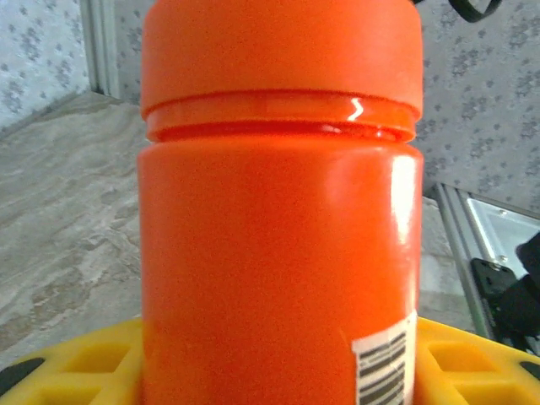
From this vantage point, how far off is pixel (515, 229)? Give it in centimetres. 63.1
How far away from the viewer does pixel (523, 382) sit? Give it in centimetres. 5.5
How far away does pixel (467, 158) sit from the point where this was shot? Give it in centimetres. 65.2
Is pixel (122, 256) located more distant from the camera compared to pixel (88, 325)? Yes.
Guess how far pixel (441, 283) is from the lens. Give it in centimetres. 47.5
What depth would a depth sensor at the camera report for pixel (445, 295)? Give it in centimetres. 45.8
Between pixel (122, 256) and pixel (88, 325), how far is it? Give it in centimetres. 8.6
